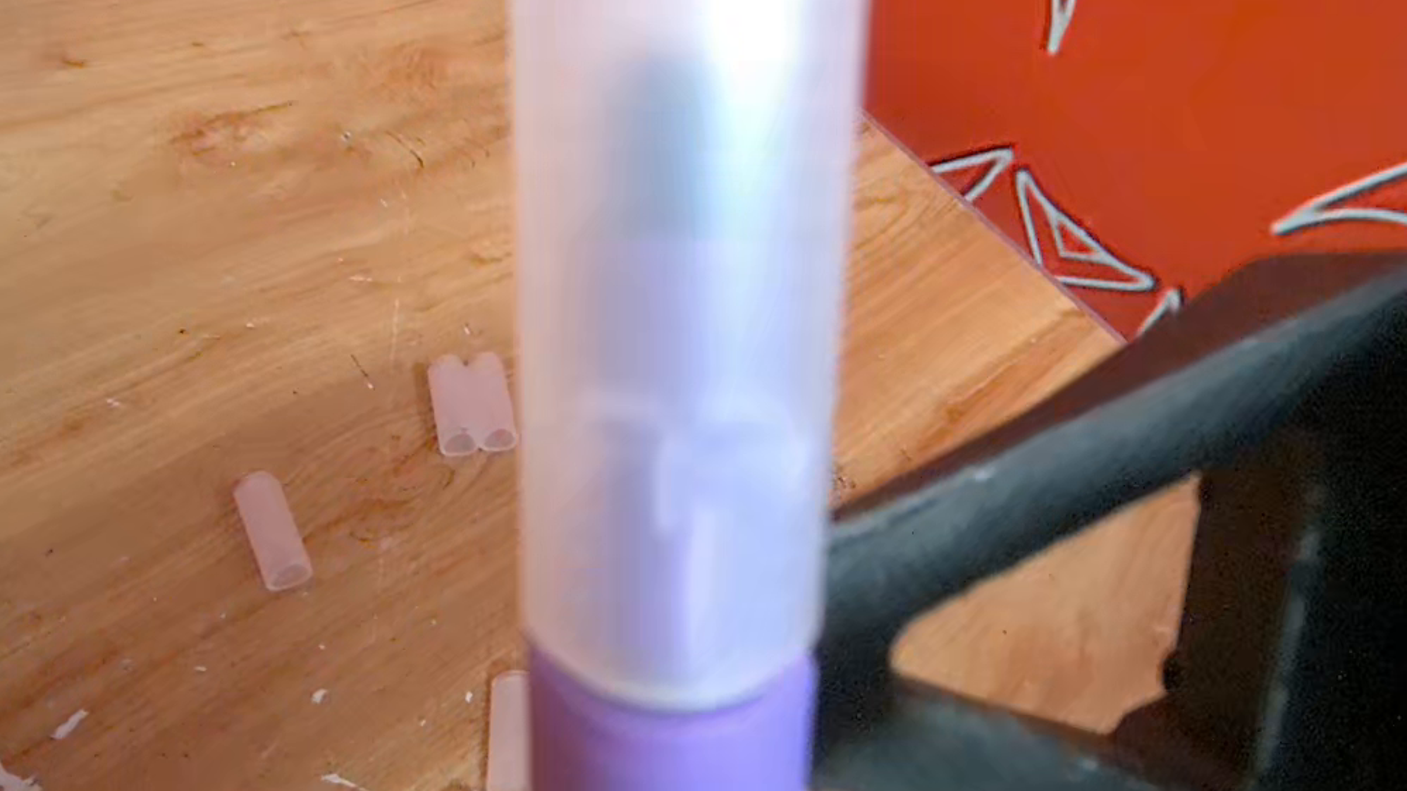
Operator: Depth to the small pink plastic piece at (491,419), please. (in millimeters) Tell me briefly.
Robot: Along the camera's viewing axis, the small pink plastic piece at (491,419) is 369mm out.
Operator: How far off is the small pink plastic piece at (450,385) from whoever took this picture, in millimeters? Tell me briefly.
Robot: The small pink plastic piece at (450,385) has a depth from the camera of 375mm.
